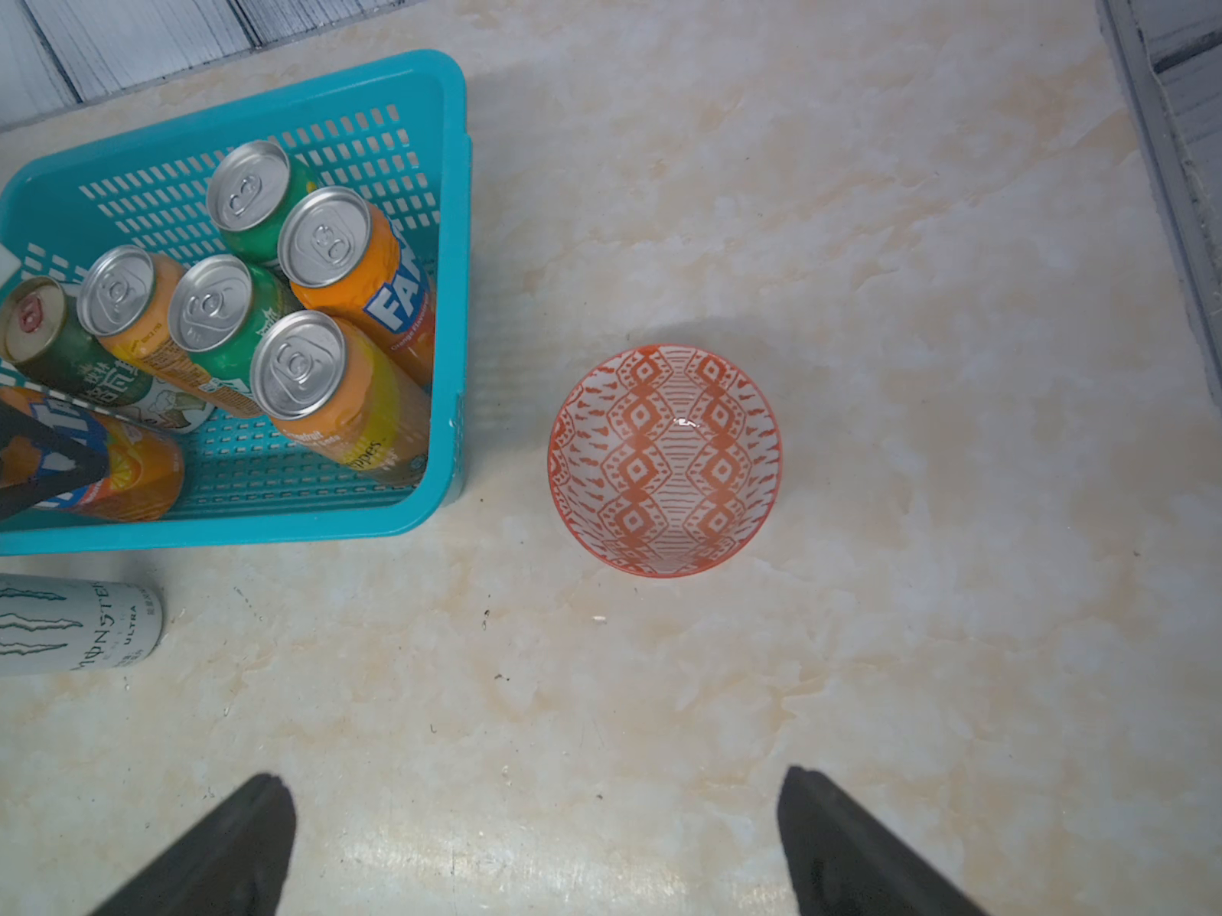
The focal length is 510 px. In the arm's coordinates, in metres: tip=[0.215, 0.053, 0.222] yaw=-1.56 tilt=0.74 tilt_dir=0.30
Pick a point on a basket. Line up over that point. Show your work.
Basket: pixel (457, 318)
Where the gripper would land: (632, 673)
Gap right in the picture ≈ -0.069 m
Gap up in the picture ≈ 0.157 m
Picture right, in the arm's axes = (cos(yaw), sin(yaw)) = (cos(-1.56), sin(-1.56)) = (0.011, -1.000)
Picture up, in the arm's axes = (-sin(yaw), cos(yaw)) = (1.000, 0.011)
Move = gap right * picture right + gap up * picture up = -0.069 * (0.011, -1.000) + 0.157 * (1.000, 0.011) = (0.156, 0.071) m
Goal = tip + move = (0.215, 0.053) + (0.156, 0.071) = (0.371, 0.124) m
Length of the move = sqrt(0.156^2 + 0.071^2) = 0.171 m
Lined up before the move (within 0.02 m)? 0.171 >= 0.02, so no
